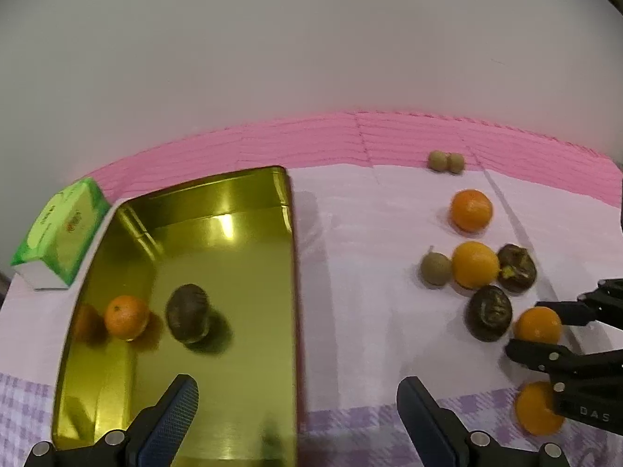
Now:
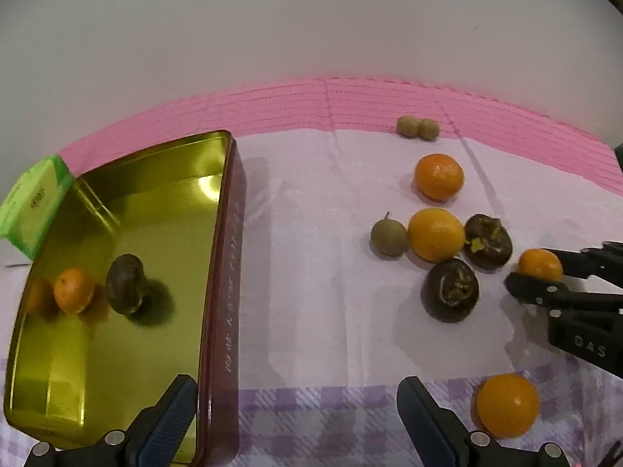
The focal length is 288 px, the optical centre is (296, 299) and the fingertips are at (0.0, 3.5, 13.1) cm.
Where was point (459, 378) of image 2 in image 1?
[500, 388]
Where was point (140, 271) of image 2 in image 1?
[207, 301]
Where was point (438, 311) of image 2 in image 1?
[480, 332]
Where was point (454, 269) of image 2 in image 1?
[493, 295]
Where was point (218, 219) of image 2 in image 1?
[292, 250]
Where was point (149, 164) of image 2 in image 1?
[200, 194]
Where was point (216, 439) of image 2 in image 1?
[305, 456]
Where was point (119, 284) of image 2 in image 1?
[186, 313]
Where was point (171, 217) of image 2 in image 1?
[219, 248]
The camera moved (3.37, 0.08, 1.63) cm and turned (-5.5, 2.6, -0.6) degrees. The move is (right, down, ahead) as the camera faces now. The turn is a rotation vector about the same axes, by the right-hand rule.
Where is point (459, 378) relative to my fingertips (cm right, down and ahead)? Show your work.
Match in image 1: (500, 388)
Lens distortion: too large to triangulate
Depth by eye ≈ 15.1 cm
Right of the camera ≈ 9.9 cm
Down from the camera ≈ 4.8 cm
From the fingertips = (right, down, depth) - fingertips = (9.9, 4.8, 15.1) - (0.0, 3.5, 13.1) = (9.9, 1.3, 2.0) cm
Between the fingers? no
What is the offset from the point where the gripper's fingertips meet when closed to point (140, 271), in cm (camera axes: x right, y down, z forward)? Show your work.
Match in image 1: (207, 301)
Lens distortion: too large to triangulate
Depth by eye ≈ 17.8 cm
Right of the camera ≈ -10.8 cm
Down from the camera ≈ -2.0 cm
From the fingertips = (right, down, depth) - fingertips = (-10.8, -2.0, 17.8) - (0.0, 3.5, 13.1) = (-10.8, -5.5, 4.7) cm
Between the fingers? no
